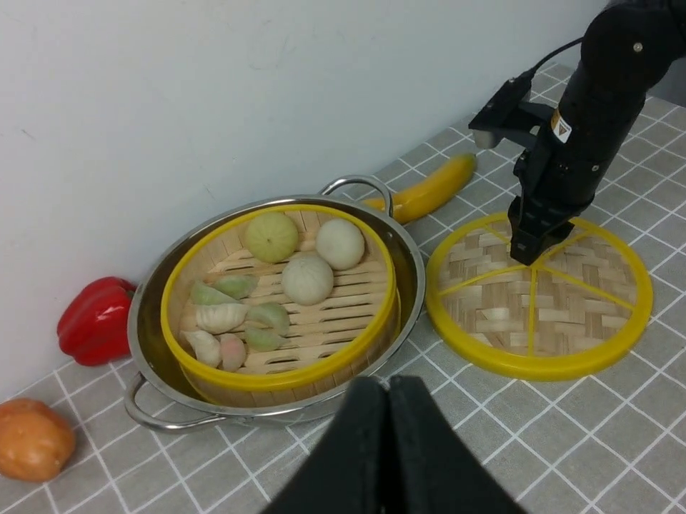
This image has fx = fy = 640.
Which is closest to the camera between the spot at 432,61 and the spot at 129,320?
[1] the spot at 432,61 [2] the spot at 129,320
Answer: 2
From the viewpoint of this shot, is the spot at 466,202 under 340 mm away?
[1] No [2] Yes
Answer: 1
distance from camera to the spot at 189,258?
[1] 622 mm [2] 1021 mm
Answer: 1
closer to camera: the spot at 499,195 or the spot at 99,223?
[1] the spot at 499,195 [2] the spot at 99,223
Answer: 2
